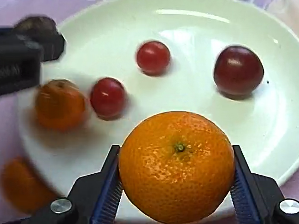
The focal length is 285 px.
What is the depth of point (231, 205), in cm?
14.6
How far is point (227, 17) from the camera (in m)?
0.295
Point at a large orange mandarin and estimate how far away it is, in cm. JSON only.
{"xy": [178, 166], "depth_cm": 9.1}
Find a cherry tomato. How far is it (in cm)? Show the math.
Pixel: (107, 96)
Edges: (99, 79), (118, 118)
Apparent size = √((118 - 99)² + (118 - 79)²) = 43 px
Real size ≈ 3.3 cm
Depth = focal length · real size / apparent size = 285 · 3.3 / 43 = 21.9 cm
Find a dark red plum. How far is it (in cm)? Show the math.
Pixel: (238, 71)
Edges: (222, 94), (252, 51)
Apparent size = √((252 - 222)² + (94 - 51)²) = 52 px
Real size ≈ 4.2 cm
Depth = focal length · real size / apparent size = 285 · 4.2 / 52 = 23.0 cm
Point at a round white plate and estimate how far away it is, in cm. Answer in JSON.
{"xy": [295, 90], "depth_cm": 22.6}
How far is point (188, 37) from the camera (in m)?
0.291
